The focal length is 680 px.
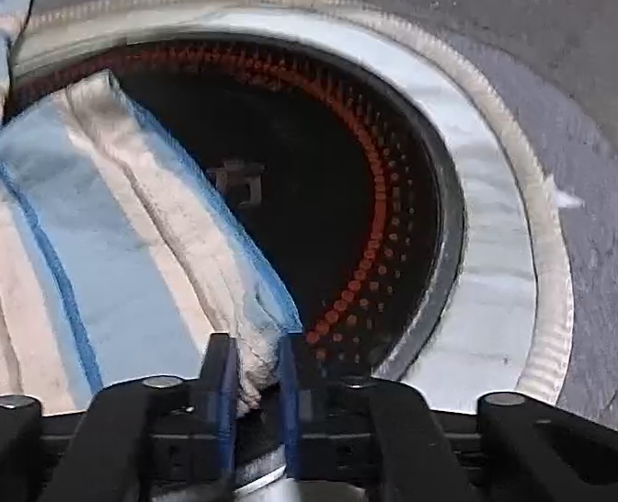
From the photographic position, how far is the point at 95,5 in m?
0.34

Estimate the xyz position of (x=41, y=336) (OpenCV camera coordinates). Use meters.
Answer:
(-0.073, 0.025, 0.180)

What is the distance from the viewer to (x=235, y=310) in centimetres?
18.7

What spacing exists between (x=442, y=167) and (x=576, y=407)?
99mm

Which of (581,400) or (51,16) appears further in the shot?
(51,16)

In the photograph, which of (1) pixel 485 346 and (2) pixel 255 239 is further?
(2) pixel 255 239

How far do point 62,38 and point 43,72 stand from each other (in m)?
0.03

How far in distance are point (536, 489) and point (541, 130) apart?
190 millimetres

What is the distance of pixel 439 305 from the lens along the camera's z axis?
0.19 metres

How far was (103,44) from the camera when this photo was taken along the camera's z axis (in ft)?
1.00

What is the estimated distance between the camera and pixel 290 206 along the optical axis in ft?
0.73

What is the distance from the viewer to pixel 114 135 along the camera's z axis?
219 millimetres

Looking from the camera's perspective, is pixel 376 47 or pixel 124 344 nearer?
pixel 124 344

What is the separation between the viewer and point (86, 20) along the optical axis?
0.32 meters

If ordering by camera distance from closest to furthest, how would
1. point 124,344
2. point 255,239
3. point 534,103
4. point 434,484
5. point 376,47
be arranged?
point 434,484
point 124,344
point 255,239
point 534,103
point 376,47

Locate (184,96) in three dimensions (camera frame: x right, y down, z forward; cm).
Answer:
(-5.0, -6.2, 27.1)

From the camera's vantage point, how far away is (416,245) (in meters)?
0.21

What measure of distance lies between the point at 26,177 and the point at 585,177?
0.618 feet

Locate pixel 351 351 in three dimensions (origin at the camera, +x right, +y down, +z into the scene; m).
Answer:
(0.011, 0.027, 0.182)

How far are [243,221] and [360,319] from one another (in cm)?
5.5

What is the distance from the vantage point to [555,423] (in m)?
0.09

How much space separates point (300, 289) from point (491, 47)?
0.494 ft

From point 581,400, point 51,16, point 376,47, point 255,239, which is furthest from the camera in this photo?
point 51,16
